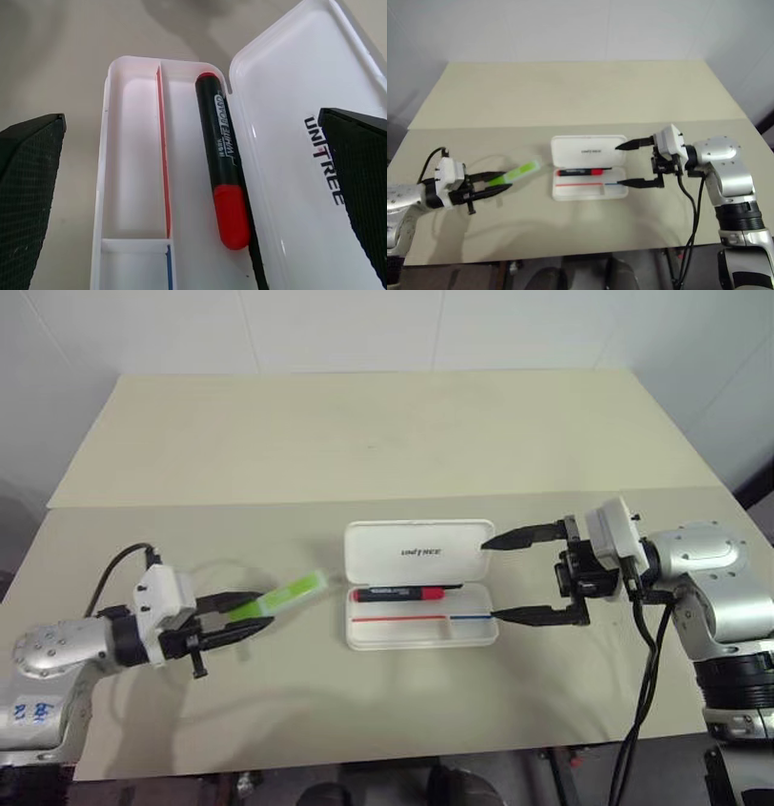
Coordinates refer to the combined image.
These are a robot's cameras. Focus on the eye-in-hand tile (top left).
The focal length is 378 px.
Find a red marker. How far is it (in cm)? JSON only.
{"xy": [223, 159], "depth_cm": 23.2}
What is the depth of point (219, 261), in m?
0.20
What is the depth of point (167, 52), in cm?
31.3
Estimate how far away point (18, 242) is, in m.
0.07
